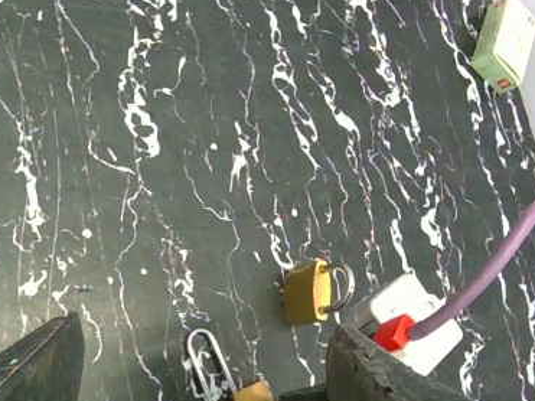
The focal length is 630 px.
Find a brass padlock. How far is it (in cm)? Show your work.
Location: (307, 281)
Endpoints: (317, 260), (317, 322)
Size in pixels = 322 − 260 = 62 px
True size ≈ 4.8 cm
Depth = focal length × true size / size in pixels = 630 × 4.8 / 62 = 48.8 cm
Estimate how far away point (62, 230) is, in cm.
42.6
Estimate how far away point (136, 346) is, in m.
0.434
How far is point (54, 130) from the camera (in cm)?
43.9
